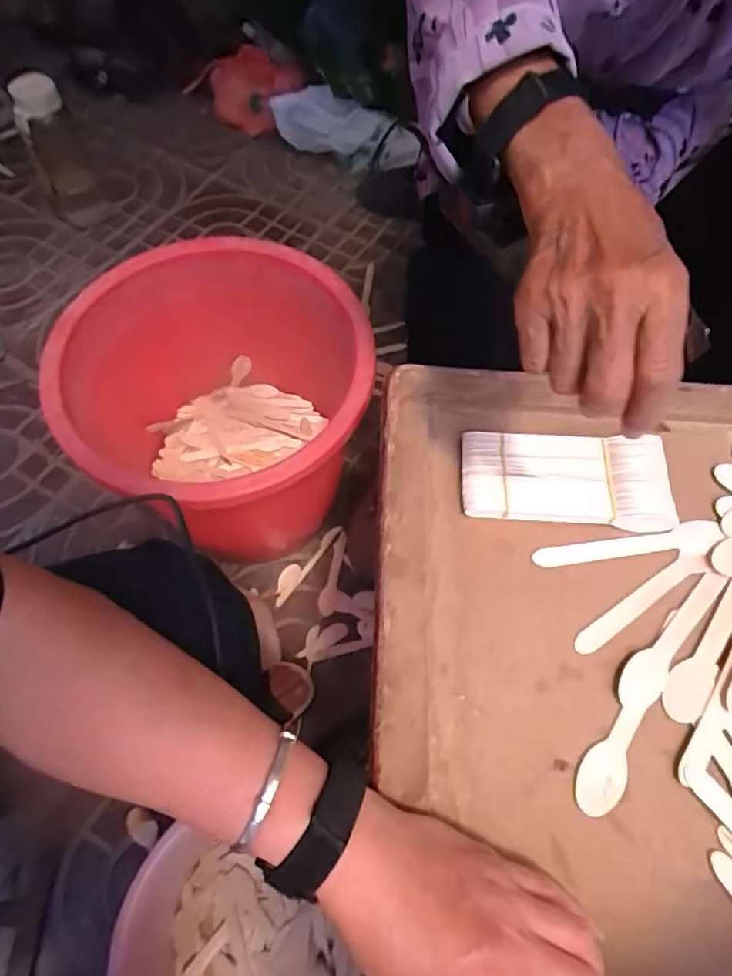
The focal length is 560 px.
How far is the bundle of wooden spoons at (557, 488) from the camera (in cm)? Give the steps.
Edge pixels: (461, 480), (670, 485)
True size ≈ 16.4 cm
Size in the image = √((670 − 461)² + (485 − 480)²) = 209 px
Distance = focal length × true size ÷ size in the image = 560 × 16.4 ÷ 209 = 43.9 cm
